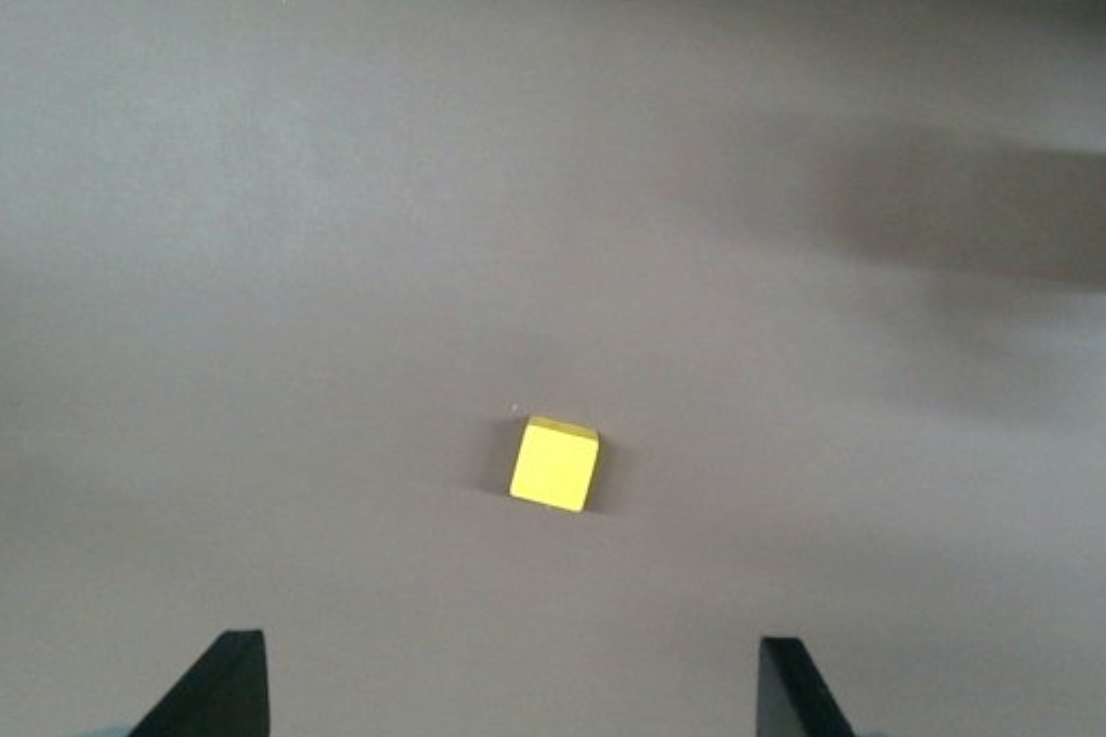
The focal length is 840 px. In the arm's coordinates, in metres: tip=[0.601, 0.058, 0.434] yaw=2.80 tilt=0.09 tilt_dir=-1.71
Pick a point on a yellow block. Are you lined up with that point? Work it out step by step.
Yellow block: pixel (558, 452)
Going straight down, the gripper lands at: (565, 427)
Gap right in the picture: about -0.004 m
Gap up in the picture: about -0.014 m
Picture right, in the arm's axes = (cos(yaw), sin(yaw)) = (cos(2.80), sin(2.80)) = (-0.942, 0.335)
Picture up, in the arm's axes = (-sin(yaw), cos(yaw)) = (-0.335, -0.942)
Move = gap right * picture right + gap up * picture up = -0.004 * (-0.942, 0.335) + (-0.014) * (-0.335, -0.942) = (0.008, 0.012) m
New position = tip + move = (0.601, 0.058) + (0.008, 0.012) = (0.609, 0.070) m
Distance to move = sqrt(0.008^2 + 0.012^2) = 0.014 m
Lined up (within 0.02 m)? 0.014 < 0.02, so yes
